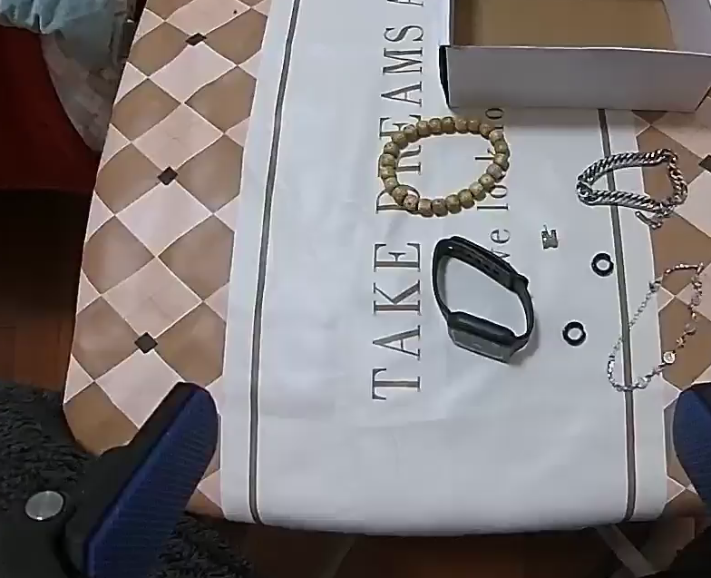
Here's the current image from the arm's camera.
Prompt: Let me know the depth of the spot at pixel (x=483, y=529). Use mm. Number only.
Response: 299

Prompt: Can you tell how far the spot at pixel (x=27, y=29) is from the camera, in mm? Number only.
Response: 414

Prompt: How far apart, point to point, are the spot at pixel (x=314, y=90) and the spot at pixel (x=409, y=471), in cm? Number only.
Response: 26.1

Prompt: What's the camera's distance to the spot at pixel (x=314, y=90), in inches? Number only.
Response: 14.8

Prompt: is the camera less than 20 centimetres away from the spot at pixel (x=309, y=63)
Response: No

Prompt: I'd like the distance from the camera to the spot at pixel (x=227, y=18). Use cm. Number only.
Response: 40.8

